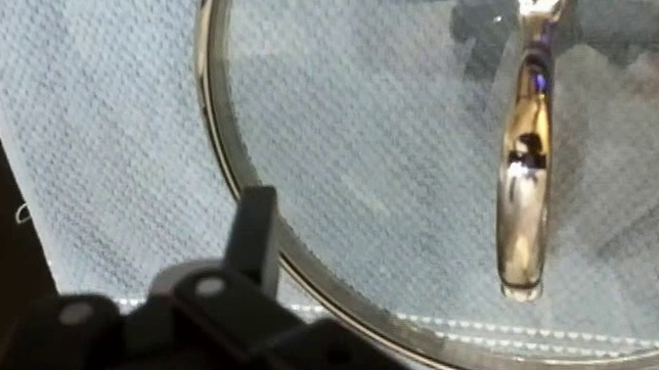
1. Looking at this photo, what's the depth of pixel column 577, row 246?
about 28.6 cm
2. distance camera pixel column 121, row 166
about 33.2 cm
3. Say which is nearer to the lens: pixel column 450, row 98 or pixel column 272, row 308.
pixel column 272, row 308
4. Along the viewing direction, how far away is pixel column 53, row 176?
about 34.5 cm
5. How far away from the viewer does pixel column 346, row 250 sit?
about 31.8 cm
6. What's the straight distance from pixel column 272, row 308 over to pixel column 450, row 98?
about 17.4 cm
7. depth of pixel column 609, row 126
about 26.0 cm
